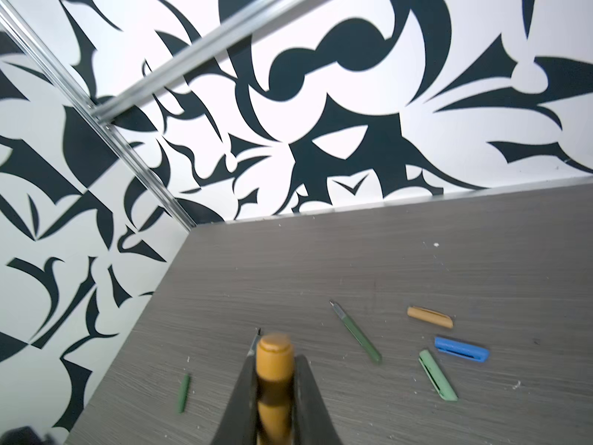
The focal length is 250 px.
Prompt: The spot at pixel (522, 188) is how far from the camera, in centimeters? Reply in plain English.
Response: From the lens, the spot at pixel (522, 188) is about 50.4 centimeters away.

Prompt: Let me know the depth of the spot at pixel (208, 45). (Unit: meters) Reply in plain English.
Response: Relative to the camera, the spot at pixel (208, 45) sits at a depth of 0.438 meters.

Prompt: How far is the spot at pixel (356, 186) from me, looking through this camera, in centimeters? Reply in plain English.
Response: The camera sees the spot at pixel (356, 186) at a depth of 61.4 centimeters.

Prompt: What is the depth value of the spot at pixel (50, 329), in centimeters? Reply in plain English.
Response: The range from the camera to the spot at pixel (50, 329) is 52.7 centimeters.

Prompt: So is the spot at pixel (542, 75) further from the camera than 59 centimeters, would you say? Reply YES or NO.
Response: NO.

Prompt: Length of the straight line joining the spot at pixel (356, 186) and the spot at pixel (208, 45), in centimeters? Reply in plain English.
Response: distance from the spot at pixel (356, 186) to the spot at pixel (208, 45) is roughly 41.0 centimeters

